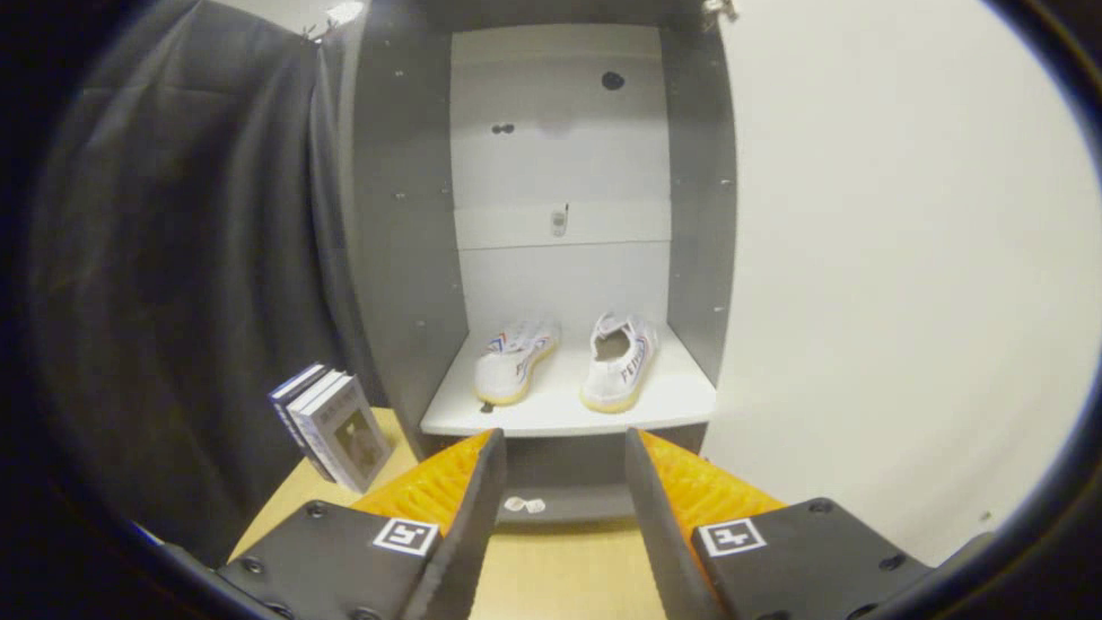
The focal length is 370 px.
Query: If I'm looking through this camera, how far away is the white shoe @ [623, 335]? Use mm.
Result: 473
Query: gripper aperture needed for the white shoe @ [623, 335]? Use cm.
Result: 6
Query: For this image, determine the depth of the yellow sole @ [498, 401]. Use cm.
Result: 38
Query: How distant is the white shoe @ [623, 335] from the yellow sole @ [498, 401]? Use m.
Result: 0.19
